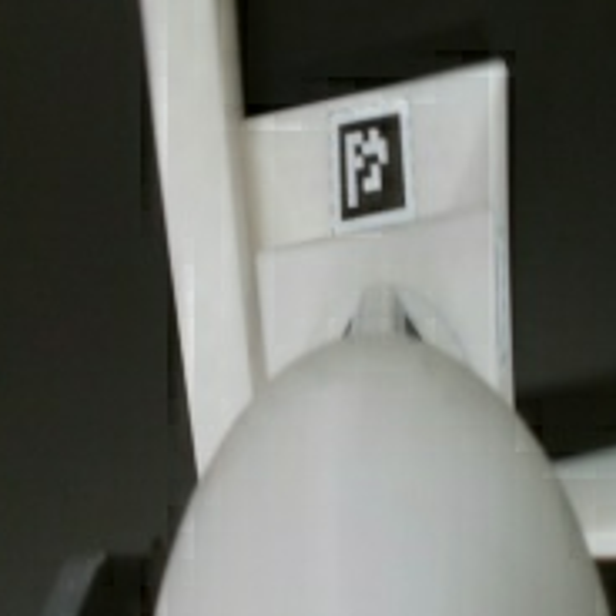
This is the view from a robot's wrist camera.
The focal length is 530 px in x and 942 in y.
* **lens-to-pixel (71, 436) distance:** 8 inches.
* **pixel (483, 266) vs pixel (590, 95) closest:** Pixel (483, 266).
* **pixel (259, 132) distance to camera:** 7 inches.
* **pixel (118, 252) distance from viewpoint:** 8 inches.
